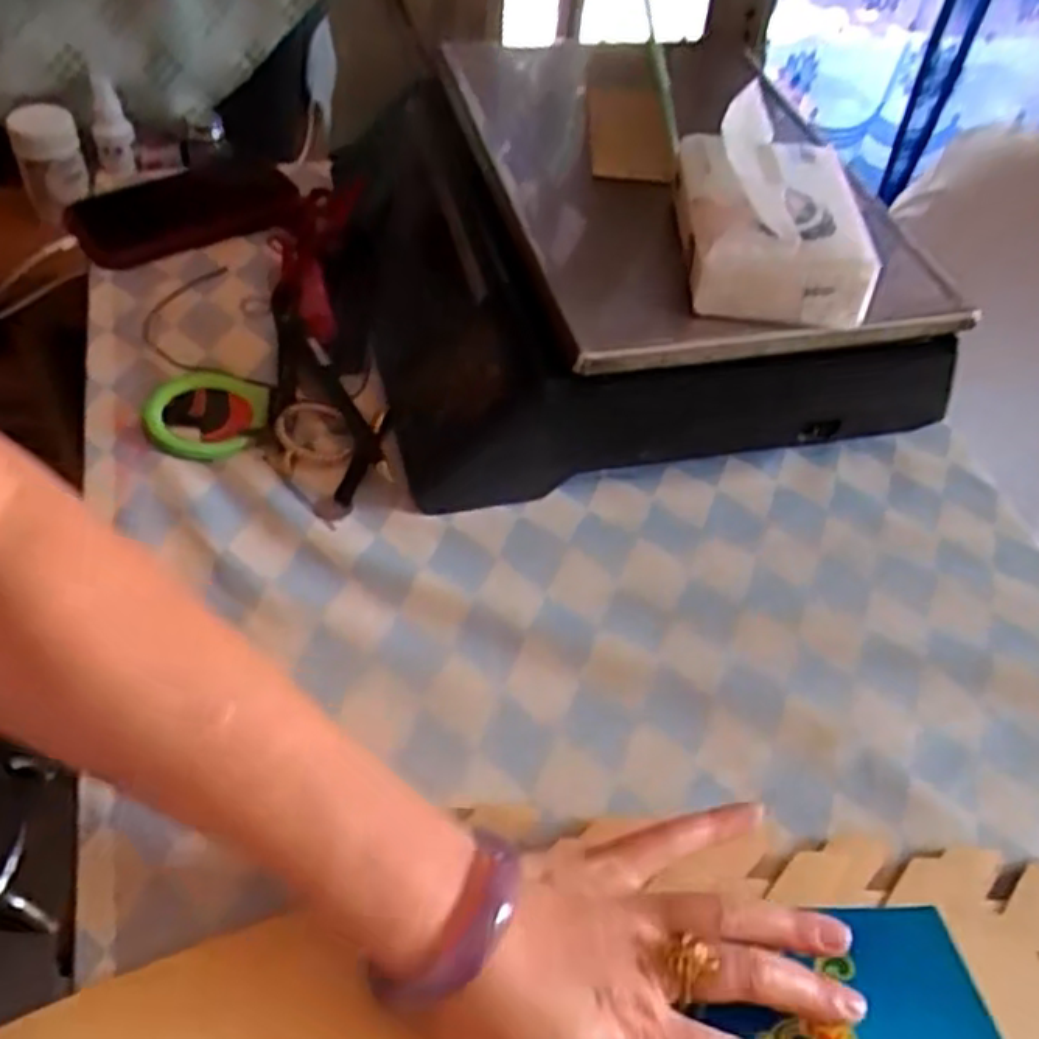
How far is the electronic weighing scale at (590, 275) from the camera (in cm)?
63.4
